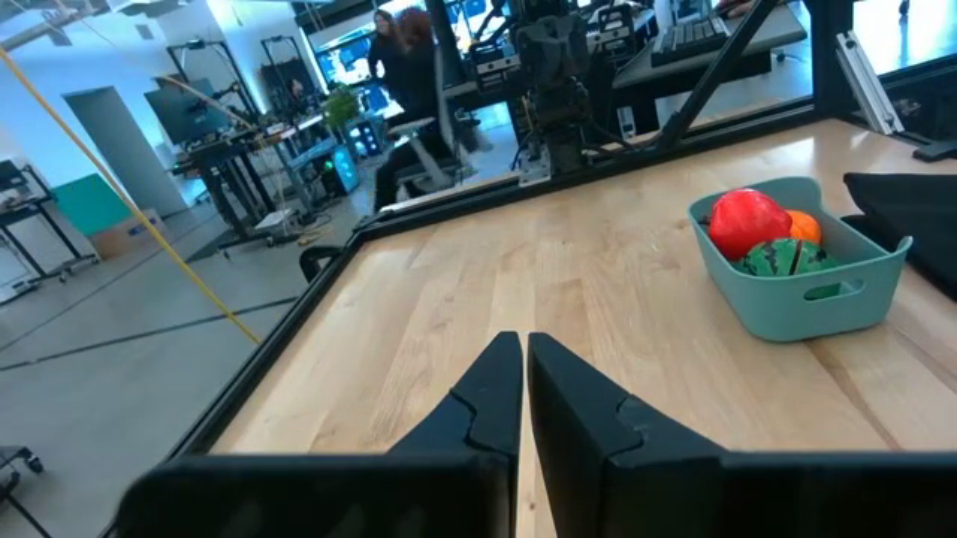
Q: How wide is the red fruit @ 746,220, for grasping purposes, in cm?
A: Roughly 5.5 centimetres.
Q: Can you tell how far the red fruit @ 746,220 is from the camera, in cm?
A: Approximately 36.1 centimetres.
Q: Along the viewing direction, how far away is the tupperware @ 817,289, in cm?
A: It's roughly 31.0 centimetres from the lens.
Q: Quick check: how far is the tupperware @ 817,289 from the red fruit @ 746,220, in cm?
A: It comes to 7.4 centimetres.
